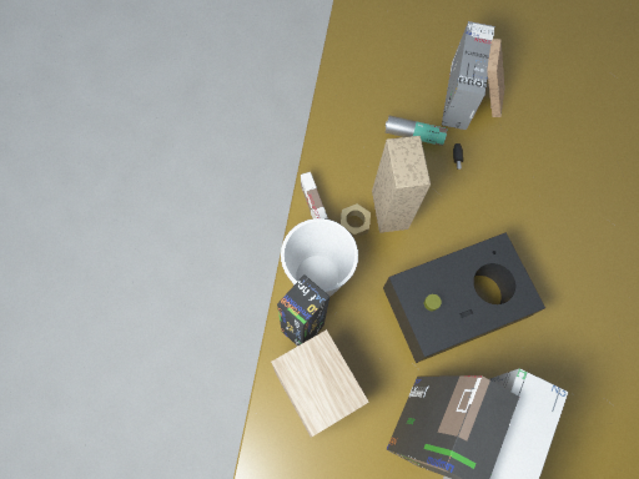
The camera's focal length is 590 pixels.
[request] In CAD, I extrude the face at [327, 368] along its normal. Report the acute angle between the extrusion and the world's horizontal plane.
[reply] 90 deg
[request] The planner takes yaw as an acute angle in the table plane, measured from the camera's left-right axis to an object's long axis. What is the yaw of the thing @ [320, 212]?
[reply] 71 deg
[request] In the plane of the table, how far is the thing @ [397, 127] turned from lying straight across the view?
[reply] 14 deg
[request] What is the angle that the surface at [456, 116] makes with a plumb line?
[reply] 0 deg
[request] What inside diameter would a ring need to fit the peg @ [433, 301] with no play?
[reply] 0.6 inches
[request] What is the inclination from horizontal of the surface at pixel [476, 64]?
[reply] 0 deg
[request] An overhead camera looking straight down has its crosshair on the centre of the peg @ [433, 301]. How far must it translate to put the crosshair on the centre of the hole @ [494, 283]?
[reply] 2.7 inches
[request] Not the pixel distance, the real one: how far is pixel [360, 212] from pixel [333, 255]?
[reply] 2.4 inches
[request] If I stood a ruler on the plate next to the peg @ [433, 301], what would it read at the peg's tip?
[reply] 0.3 inches
